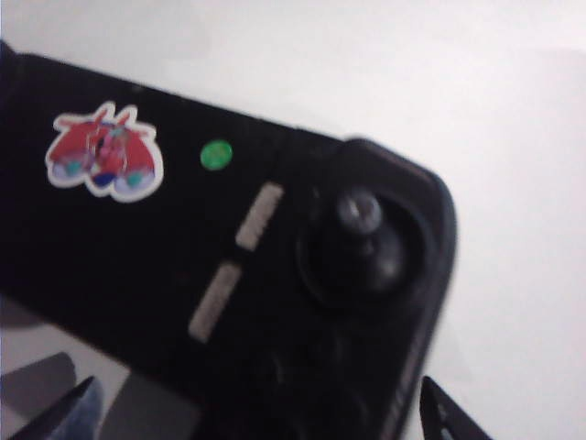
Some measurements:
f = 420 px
| the spot at (366, 184) distance from lens | 11 cm |
| the spot at (204, 367) depth value | 9 cm |
| sensor-to-spot at (289, 380) distance | 9 cm |
| nearer of the spot at (50, 52) and the spot at (287, 140) | the spot at (287, 140) |
| the spot at (439, 236) camera distance | 9 cm |
| viewer distance to the spot at (357, 370) | 8 cm |
